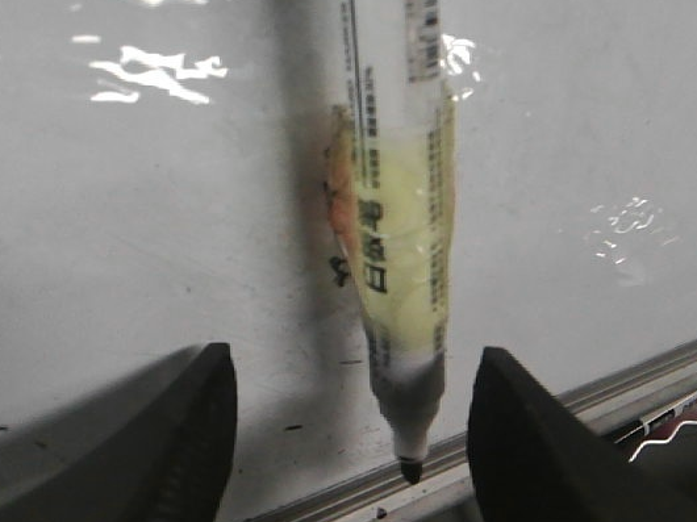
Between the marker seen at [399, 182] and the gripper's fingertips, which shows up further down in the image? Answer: The gripper's fingertips
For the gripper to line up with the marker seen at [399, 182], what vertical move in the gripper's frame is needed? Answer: Up 1.5 inches
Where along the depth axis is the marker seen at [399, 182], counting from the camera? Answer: 4.1 inches
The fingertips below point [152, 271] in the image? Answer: Yes
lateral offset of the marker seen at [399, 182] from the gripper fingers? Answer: Right 0.3 inches
